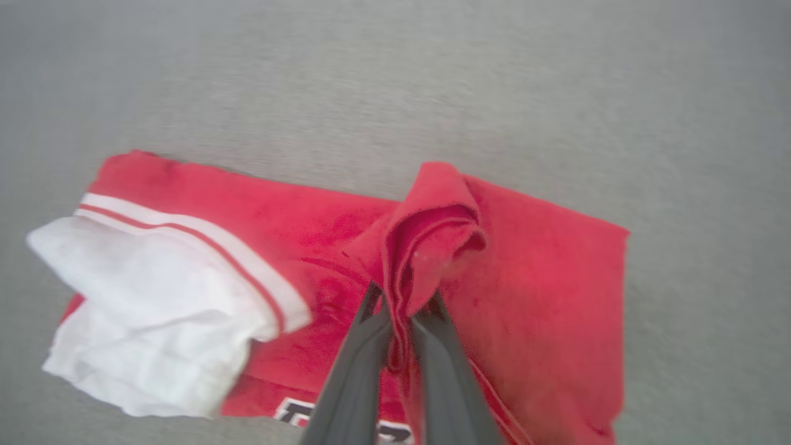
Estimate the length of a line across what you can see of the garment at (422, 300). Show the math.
Real span ≈ 29.9 cm
Opposite edges: (75, 288), (622, 308)
Span in the image = √((622 - 75)² + (308 - 288)²) = 547 px
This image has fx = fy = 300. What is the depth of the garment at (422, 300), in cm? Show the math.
Distance = focal length · real span / span in the image = 300 · 29.9 / 547 = 16.4 cm
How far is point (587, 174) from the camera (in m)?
0.186
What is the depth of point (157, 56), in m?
0.270
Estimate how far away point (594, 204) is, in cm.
17.9
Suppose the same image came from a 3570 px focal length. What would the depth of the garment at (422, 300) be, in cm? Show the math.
Distance = focal length · real span / span in the image = 3570 · 29.9 / 547 = 195.1 cm
